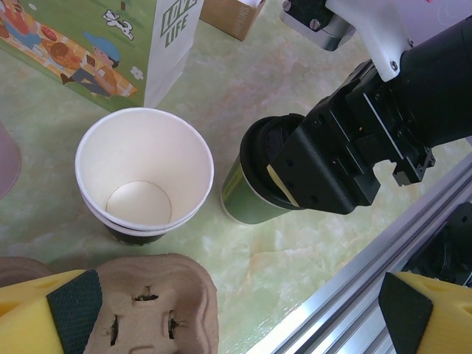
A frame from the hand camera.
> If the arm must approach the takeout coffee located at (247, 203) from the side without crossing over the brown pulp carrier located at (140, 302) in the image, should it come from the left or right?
Right
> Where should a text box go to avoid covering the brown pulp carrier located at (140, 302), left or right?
Right
